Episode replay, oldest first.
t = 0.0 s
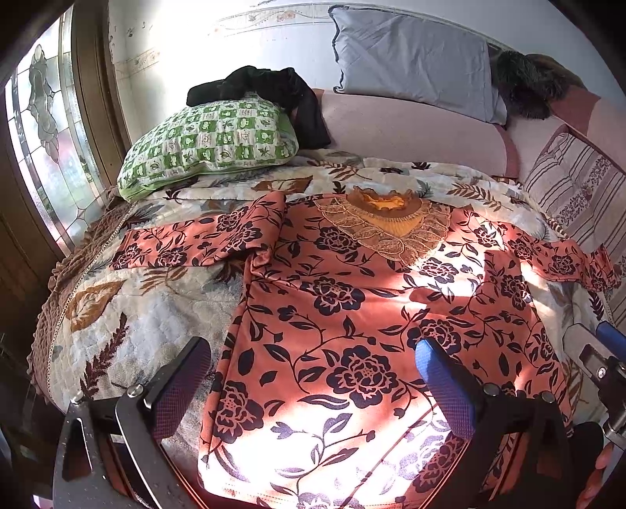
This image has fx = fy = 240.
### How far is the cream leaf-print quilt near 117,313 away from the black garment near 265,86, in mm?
672 millimetres

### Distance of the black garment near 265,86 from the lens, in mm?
536 millimetres

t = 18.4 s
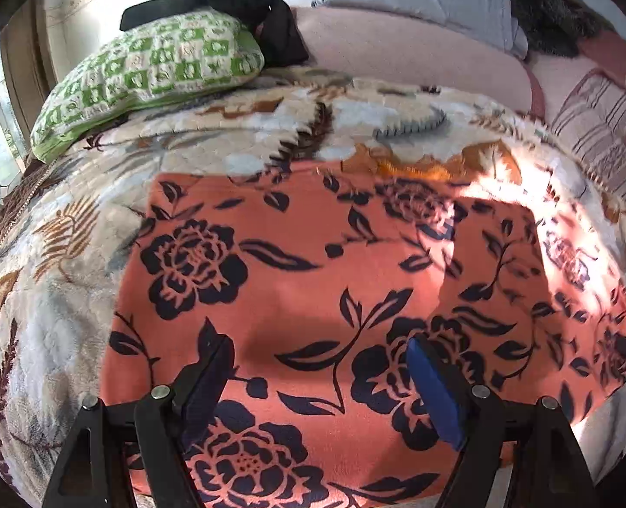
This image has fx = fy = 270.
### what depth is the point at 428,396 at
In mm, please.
82 millimetres

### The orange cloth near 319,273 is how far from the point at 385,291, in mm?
39 millimetres

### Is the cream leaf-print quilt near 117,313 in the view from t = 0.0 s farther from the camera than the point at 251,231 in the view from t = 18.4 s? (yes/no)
yes

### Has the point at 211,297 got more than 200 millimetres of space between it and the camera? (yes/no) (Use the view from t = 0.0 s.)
yes

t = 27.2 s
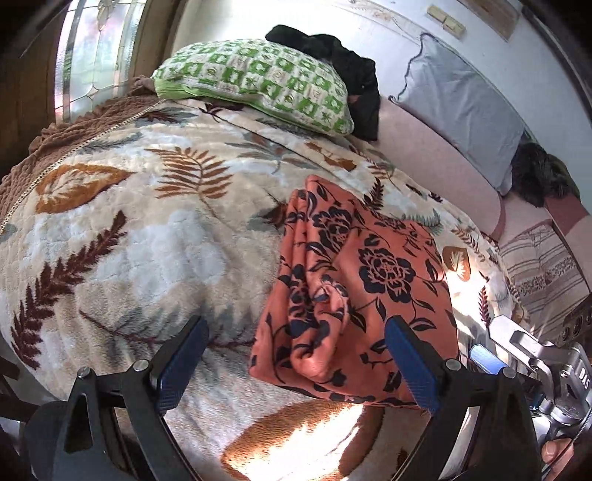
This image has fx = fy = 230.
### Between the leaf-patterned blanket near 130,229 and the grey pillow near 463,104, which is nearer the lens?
the leaf-patterned blanket

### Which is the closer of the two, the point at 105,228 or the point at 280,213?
the point at 105,228

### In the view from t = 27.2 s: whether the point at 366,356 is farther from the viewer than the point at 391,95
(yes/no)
no

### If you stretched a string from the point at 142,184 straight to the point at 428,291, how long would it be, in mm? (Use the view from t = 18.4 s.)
300 millimetres

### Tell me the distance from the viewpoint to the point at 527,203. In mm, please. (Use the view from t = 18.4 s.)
213 millimetres

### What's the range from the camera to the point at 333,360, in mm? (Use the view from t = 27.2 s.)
149 millimetres

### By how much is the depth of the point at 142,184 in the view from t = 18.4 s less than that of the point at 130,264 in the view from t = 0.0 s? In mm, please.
110 millimetres

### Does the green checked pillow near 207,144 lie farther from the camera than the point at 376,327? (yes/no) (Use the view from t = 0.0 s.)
yes

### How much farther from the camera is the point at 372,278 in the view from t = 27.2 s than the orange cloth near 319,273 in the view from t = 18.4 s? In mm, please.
58 millimetres

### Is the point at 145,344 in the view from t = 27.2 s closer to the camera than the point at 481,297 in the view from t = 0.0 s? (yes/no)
yes

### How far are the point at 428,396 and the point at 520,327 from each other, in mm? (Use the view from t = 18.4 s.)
102 millimetres

